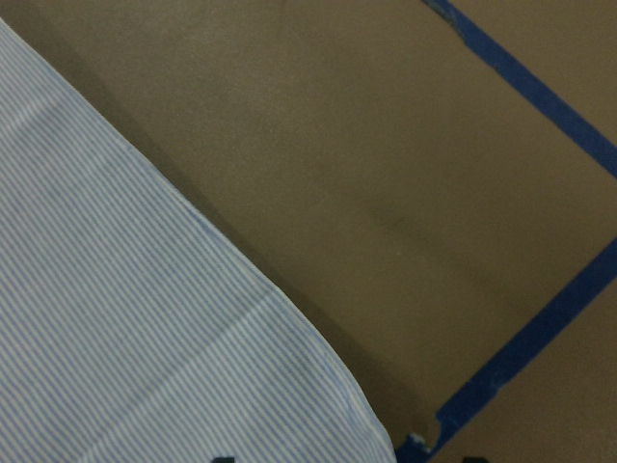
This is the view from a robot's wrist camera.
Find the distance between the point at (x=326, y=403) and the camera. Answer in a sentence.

In this image, the depth of the point at (x=326, y=403) is roughly 0.160 meters.

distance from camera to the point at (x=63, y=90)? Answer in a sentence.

The point at (x=63, y=90) appears at a camera distance of 0.199 meters.

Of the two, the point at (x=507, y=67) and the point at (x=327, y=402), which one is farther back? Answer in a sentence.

Of the point at (x=507, y=67) and the point at (x=327, y=402), the camera is farther from the point at (x=507, y=67).

